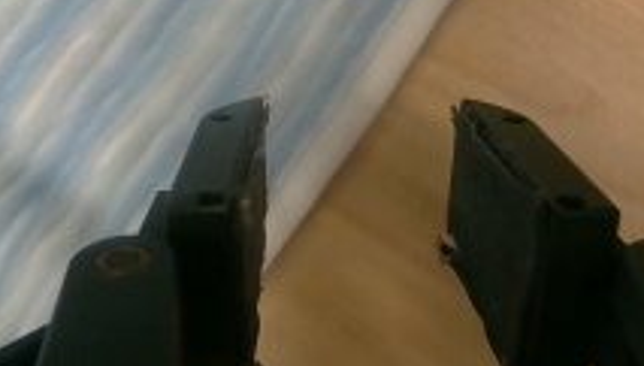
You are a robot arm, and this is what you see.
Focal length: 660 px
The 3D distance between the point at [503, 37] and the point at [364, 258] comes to 5.6 centimeters.
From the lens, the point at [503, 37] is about 14.0 centimeters away.
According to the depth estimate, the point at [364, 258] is 14.2 centimeters from the camera.
